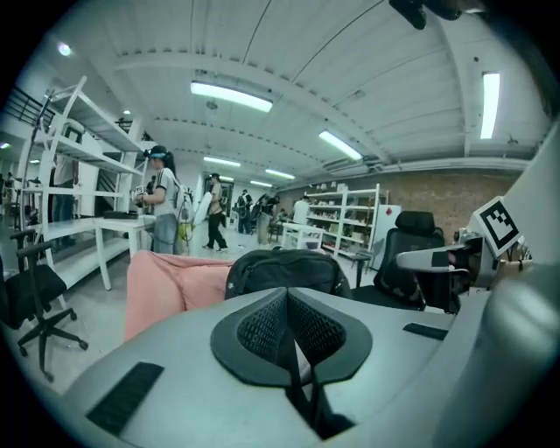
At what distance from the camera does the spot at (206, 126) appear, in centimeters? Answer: 249.5cm.
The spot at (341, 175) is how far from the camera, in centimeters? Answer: The spot at (341, 175) sits about 405.4cm away.
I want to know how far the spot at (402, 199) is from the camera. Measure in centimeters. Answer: The spot at (402, 199) sits about 250.7cm away.
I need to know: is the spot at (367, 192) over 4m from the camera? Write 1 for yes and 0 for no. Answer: 0
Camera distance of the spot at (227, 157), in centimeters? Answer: That's 436.3cm.
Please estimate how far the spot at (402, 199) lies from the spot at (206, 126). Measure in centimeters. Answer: Somewhere around 503.9cm.
